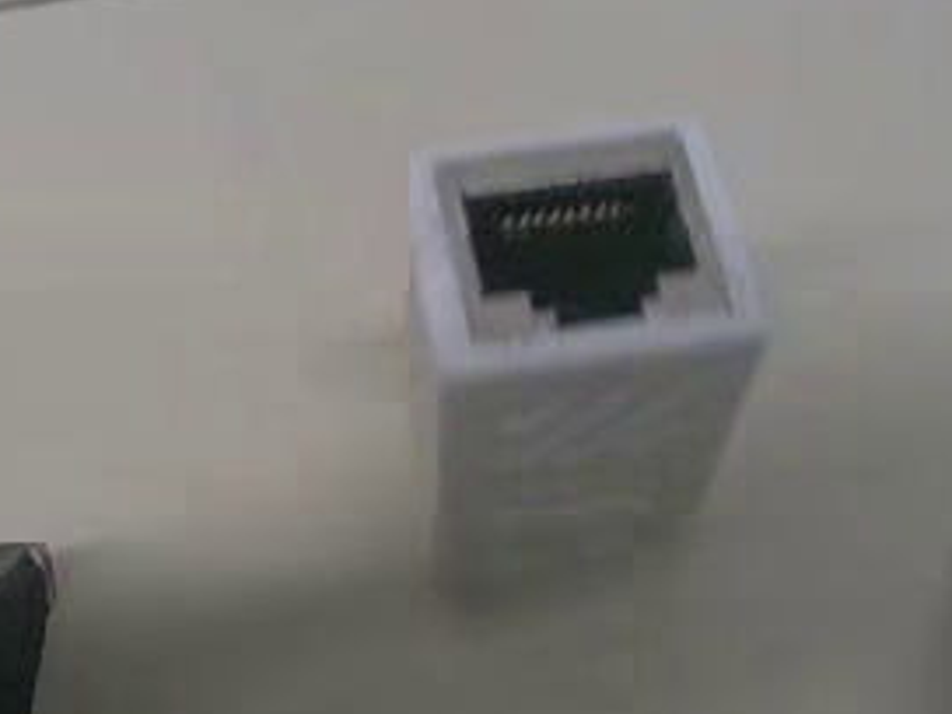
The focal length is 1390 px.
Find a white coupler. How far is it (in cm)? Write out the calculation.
Pixel: (582, 344)
Endpoints: (426, 374), (764, 343)
Size in the image = sqrt((764 - 426)^2 + (374 - 343)^2) = 339 px
True size: about 2.1 cm
Distance = focal length * true size / size in the image = 1390 * 2.1 / 339 = 8.6 cm
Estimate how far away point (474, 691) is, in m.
0.104
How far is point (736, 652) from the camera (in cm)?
10.5
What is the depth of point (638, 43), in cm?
13.6
